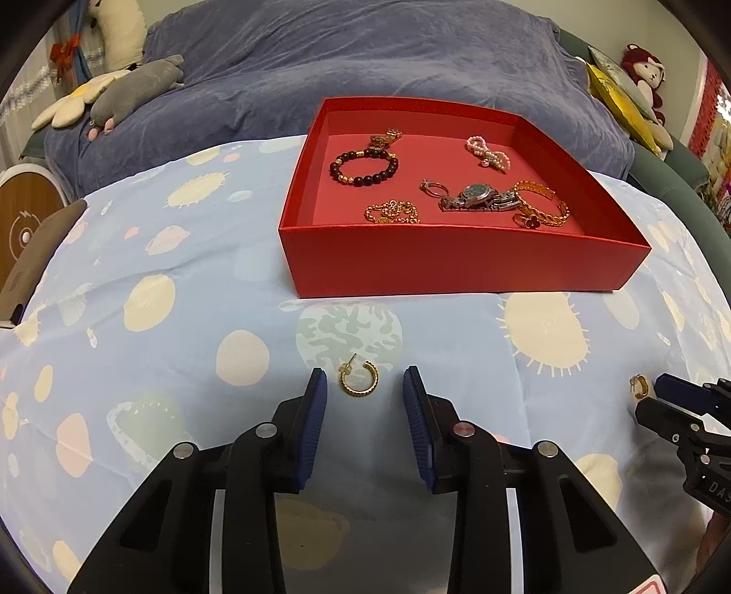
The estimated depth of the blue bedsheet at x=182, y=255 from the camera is 169mm.
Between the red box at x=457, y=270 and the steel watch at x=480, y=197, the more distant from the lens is the steel watch.
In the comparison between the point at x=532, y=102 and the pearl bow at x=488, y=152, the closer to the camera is the pearl bow at x=488, y=152.
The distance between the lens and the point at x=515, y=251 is 127mm.
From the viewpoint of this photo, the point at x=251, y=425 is 112mm away.
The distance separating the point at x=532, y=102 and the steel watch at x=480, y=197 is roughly 789mm.
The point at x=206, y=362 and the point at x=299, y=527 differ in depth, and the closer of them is the point at x=299, y=527.
